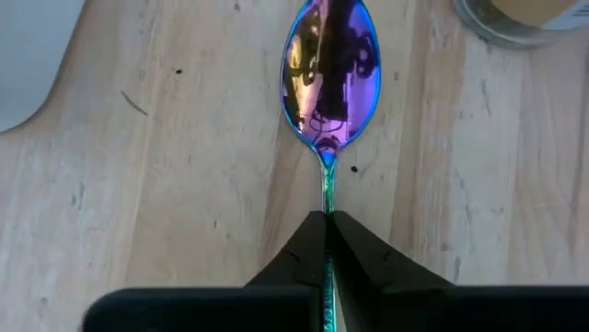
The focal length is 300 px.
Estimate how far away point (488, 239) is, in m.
0.103
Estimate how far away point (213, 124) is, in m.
0.097
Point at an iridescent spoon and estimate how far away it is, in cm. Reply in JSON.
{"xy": [329, 79], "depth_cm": 9.6}
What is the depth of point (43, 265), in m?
0.095
